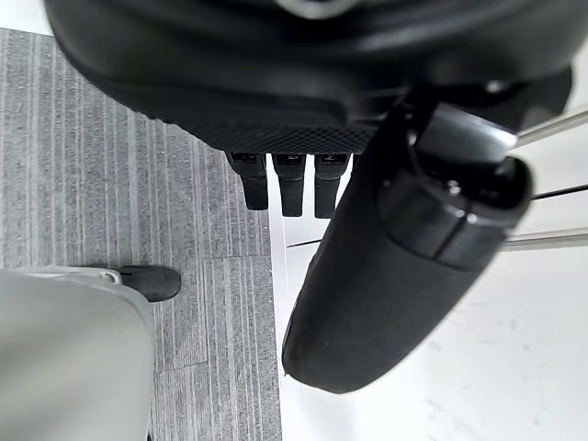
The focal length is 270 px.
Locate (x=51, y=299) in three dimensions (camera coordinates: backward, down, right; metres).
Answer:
(-0.162, 0.040, -0.155)

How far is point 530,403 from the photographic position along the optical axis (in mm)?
179

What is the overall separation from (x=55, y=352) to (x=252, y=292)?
0.475 metres

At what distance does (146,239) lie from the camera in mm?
533

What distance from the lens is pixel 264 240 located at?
637 millimetres

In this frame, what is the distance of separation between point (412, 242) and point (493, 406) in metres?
0.236

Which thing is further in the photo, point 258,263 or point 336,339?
point 258,263

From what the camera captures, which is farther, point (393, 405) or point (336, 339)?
point (393, 405)

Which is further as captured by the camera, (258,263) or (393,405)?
(258,263)

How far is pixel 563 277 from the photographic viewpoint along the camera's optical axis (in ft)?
0.531

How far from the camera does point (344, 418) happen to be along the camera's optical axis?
15.17 inches

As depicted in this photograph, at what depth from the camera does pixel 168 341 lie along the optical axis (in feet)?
1.748

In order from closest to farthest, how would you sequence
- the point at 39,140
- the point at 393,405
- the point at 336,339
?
1. the point at 336,339
2. the point at 393,405
3. the point at 39,140

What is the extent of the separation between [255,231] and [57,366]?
19.54 inches

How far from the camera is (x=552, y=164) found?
0.162 metres

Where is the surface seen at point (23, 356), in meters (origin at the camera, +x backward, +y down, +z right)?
(-0.127, 0.060, -0.138)

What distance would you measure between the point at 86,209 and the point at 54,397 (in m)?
0.479

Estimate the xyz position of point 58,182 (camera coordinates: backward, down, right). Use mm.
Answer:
(-484, -91, -450)

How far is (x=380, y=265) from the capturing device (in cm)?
4.8

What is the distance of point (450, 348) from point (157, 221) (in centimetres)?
54.0

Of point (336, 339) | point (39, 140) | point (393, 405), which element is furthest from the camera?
point (39, 140)

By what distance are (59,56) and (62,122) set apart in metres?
0.129

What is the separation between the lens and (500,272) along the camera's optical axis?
0.638 feet
